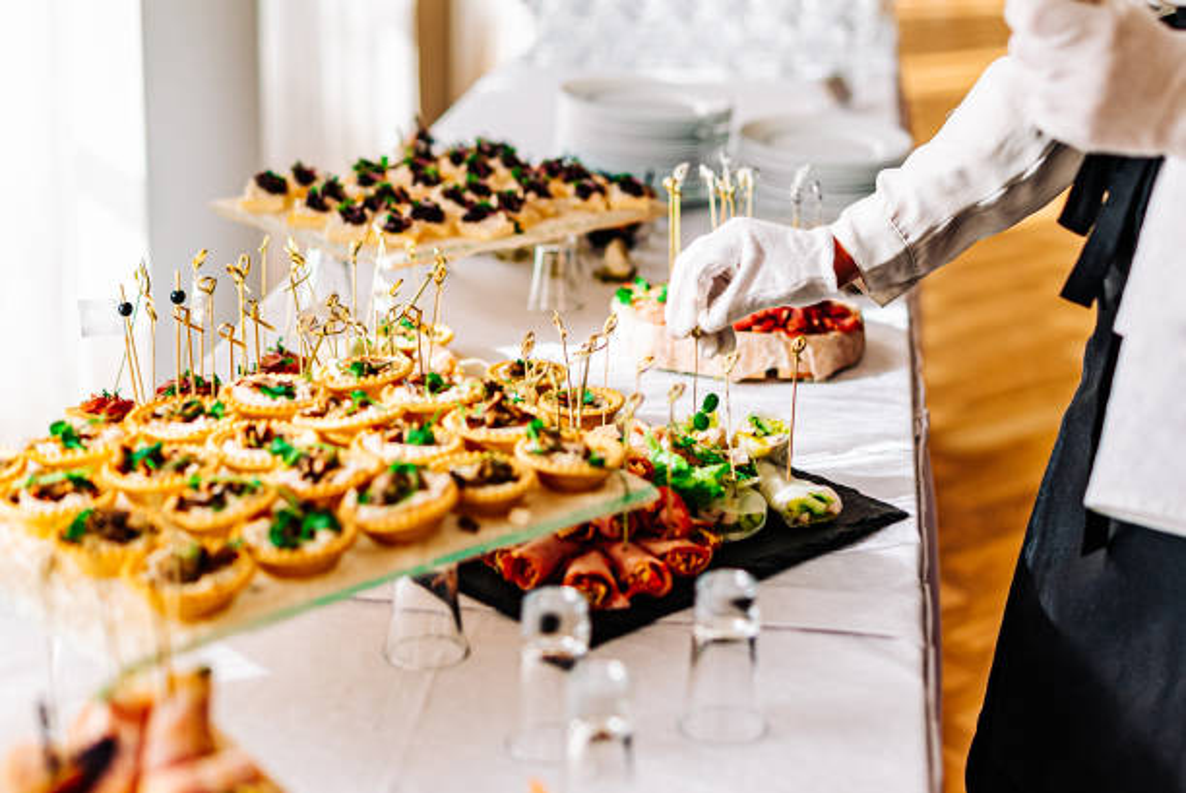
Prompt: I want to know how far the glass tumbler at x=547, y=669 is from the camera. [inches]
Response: 54.0 in

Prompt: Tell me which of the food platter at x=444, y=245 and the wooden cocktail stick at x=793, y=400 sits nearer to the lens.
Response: the wooden cocktail stick

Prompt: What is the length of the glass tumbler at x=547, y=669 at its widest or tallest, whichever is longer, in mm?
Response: 113 mm

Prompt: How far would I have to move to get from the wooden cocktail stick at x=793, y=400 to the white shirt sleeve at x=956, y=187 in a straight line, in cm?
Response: 24.3 cm

